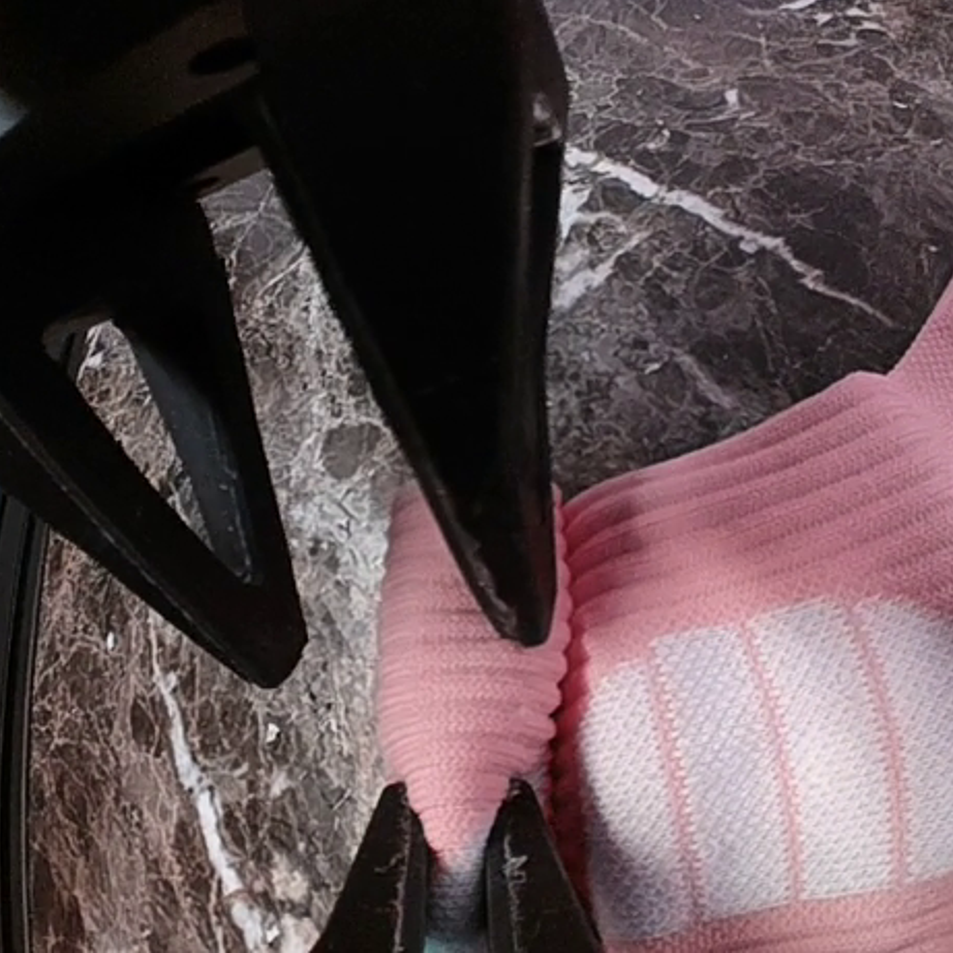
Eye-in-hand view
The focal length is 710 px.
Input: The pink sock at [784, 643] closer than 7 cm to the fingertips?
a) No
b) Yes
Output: b
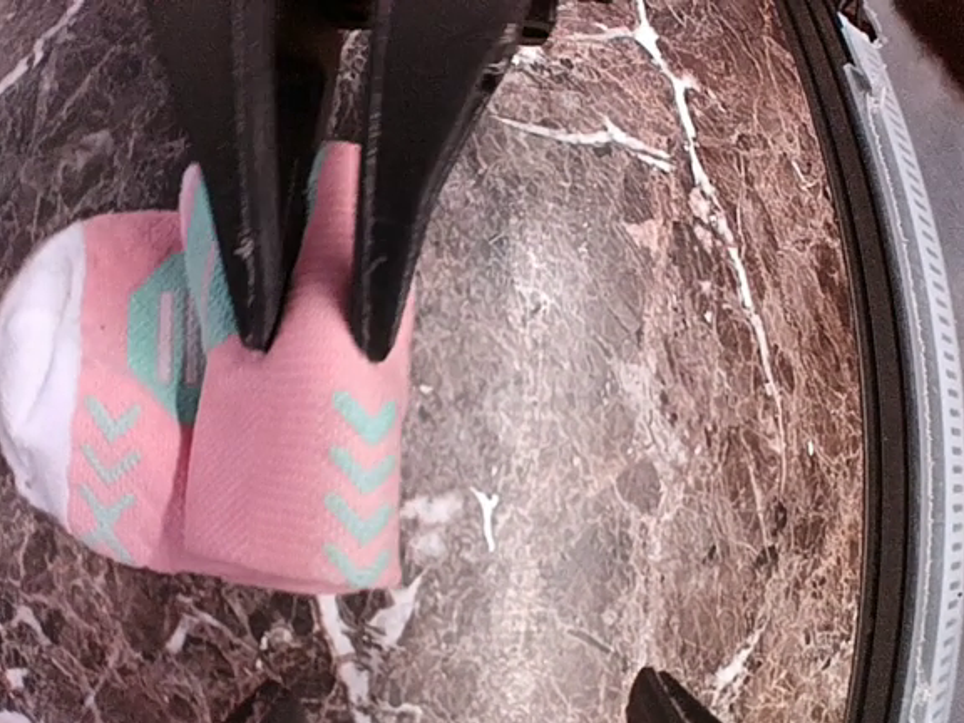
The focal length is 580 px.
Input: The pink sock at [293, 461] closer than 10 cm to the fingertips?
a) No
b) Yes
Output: b
